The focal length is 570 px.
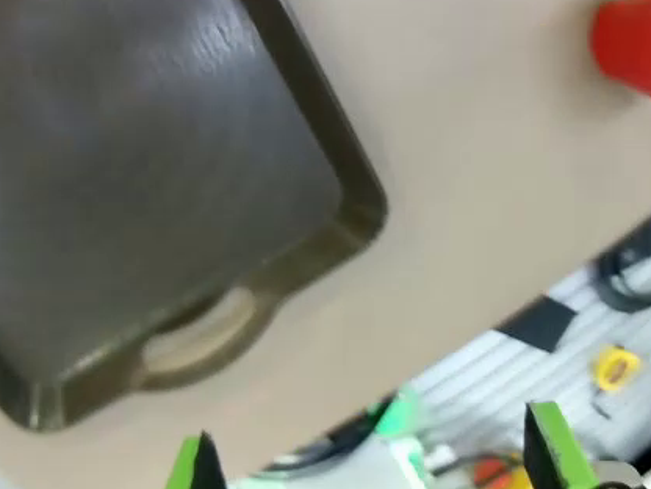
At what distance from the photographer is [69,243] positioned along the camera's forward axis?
0.319 meters

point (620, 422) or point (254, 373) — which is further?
point (620, 422)

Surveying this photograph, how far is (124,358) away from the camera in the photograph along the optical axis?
350mm

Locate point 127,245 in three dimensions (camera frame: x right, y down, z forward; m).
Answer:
(-0.119, 0.001, 0.329)

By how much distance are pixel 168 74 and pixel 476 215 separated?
0.733 ft

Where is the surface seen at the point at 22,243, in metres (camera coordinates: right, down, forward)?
(-0.184, 0.002, 0.312)

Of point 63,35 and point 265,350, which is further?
point 265,350

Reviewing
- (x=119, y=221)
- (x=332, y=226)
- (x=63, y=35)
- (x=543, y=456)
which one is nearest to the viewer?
(x=543, y=456)

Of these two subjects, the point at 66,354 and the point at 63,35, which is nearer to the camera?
the point at 63,35

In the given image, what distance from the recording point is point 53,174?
0.993 ft

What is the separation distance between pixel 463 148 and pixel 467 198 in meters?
0.035

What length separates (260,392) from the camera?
0.391 m

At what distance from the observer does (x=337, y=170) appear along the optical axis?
0.345 m

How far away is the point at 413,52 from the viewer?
1.093ft

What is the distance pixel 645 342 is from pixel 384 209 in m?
0.565

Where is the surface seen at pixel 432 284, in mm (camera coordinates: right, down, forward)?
(75, 28, 394)

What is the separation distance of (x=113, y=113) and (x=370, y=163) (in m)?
0.149

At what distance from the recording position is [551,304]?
0.603 m

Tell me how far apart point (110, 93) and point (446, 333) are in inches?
11.14

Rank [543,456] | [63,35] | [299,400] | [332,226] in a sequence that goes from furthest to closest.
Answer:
[299,400], [332,226], [63,35], [543,456]

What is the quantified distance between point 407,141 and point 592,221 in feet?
0.577

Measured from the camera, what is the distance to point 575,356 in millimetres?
658

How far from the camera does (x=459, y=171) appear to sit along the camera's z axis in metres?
0.369
